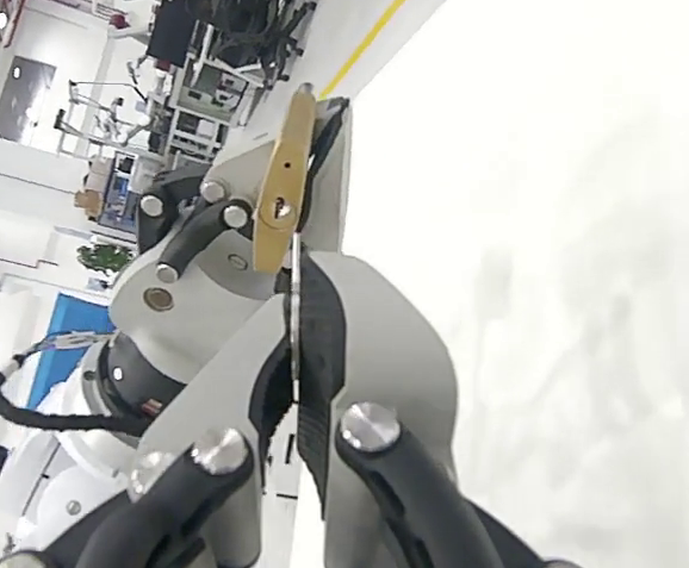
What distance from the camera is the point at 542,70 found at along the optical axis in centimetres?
36.0

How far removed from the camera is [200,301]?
22.1cm

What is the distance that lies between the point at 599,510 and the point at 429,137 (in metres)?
0.31

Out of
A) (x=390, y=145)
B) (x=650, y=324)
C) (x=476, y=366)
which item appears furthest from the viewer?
(x=390, y=145)

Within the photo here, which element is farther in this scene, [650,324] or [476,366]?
[476,366]

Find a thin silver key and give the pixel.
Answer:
(296, 311)

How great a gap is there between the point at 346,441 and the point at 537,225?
0.927 feet

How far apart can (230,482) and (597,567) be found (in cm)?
23.8

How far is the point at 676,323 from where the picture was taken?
0.25 meters

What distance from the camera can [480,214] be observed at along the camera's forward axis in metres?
0.39

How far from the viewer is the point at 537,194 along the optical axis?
342mm

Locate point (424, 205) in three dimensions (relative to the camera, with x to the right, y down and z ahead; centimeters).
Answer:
(6.2, -6.3, 45.7)

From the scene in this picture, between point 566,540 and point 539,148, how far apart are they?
0.21m

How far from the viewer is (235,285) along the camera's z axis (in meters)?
0.22

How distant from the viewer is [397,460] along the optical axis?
0.259 ft

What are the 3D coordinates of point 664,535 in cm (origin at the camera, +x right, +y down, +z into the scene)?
(12.4, 9.7, 23.2)

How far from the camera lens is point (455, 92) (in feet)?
1.47
